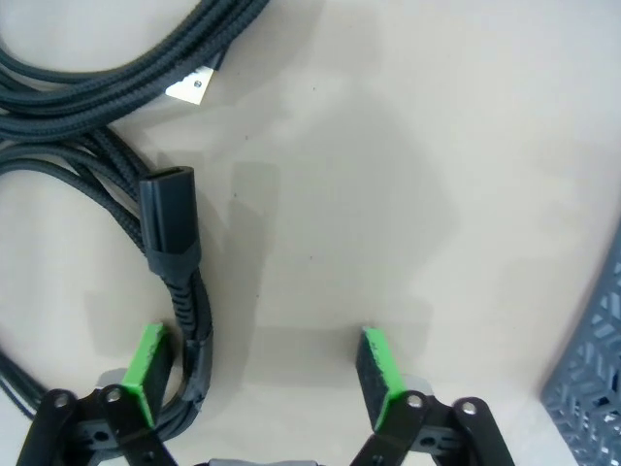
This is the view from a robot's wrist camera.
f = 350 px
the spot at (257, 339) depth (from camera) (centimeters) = 14
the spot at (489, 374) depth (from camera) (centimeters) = 17
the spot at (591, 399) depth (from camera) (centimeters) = 14
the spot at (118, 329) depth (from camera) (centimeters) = 13
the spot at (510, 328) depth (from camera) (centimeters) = 16
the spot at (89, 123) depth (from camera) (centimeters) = 9
